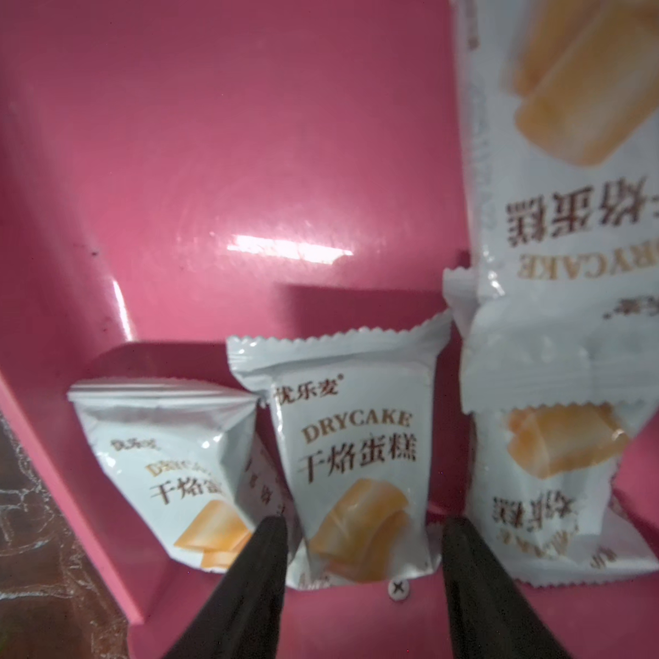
> What is the white cookie packet located at [179, 451]'s position relative to the fingertips, in the tool frame (inches)? Reply in plain English.
Should be 2.0 inches left, 0.6 inches up and 0.5 inches forward.
